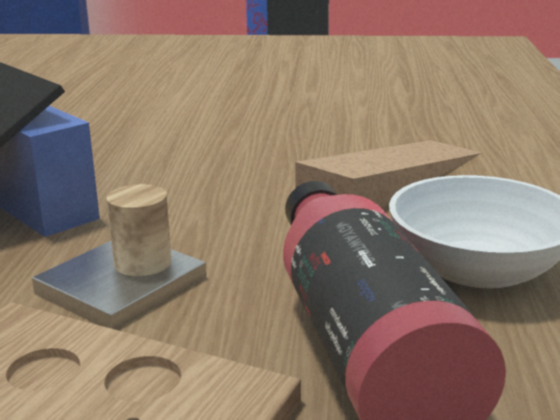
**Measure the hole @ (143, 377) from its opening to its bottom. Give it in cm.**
0.5cm.

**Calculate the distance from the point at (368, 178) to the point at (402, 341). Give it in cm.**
21.5cm.

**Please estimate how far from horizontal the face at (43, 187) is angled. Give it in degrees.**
90°.

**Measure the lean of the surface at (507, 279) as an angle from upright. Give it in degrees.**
38°.

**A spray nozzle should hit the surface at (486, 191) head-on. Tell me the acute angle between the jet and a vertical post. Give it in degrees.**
71°.

